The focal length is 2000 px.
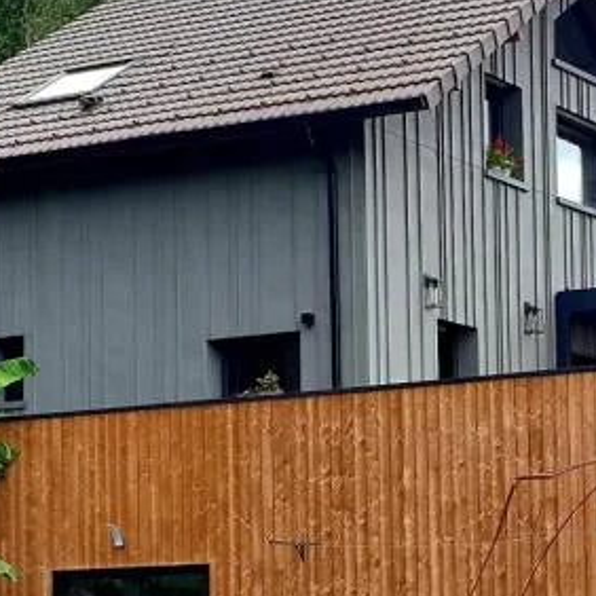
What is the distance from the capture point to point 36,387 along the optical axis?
69.8 ft

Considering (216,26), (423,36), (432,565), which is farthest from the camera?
(216,26)

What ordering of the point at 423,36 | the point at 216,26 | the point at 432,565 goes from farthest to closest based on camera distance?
the point at 216,26, the point at 423,36, the point at 432,565

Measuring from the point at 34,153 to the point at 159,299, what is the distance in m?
2.05

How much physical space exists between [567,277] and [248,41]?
14.4ft

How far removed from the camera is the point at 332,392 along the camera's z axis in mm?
16249

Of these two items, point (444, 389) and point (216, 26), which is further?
point (216, 26)

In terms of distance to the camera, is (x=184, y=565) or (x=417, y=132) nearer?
(x=184, y=565)

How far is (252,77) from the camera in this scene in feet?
68.2

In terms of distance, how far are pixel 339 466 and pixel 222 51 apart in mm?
7415

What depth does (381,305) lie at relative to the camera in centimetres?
1917

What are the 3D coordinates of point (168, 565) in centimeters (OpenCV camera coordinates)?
(-111, 228, 1704)

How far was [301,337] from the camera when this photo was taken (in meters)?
19.5

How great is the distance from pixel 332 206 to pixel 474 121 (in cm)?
249

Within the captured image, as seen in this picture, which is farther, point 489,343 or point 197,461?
point 489,343

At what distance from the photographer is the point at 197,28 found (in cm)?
2384

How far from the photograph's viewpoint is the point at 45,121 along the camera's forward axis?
22.0m

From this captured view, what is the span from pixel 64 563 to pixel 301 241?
13.5 ft

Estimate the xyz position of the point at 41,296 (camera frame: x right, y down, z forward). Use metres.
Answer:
(-2.73, -0.01, 21.49)

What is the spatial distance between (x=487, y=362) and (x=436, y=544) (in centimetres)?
512

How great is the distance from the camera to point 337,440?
1627cm

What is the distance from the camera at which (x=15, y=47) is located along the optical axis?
48.1 m

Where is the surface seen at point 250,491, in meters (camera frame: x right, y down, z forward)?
(-0.40, 1.61, 16.69)
